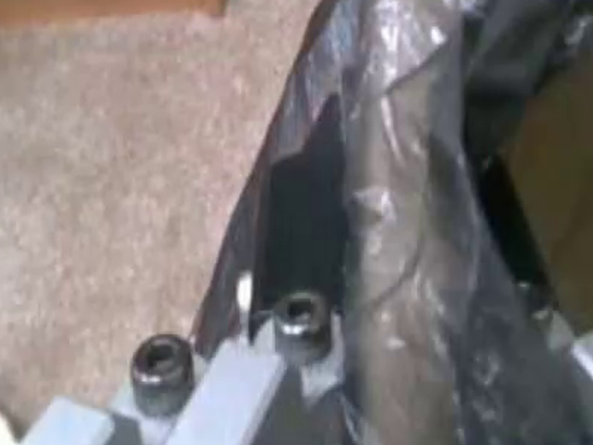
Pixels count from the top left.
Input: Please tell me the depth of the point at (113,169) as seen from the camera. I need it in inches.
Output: 26.6 in
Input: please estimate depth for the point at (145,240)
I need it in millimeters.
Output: 637 mm
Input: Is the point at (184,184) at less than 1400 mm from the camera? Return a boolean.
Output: true
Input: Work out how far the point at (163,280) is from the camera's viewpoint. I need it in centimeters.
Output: 61.7 cm
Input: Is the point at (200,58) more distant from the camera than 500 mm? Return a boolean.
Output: true
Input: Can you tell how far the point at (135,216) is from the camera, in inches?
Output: 25.6 in
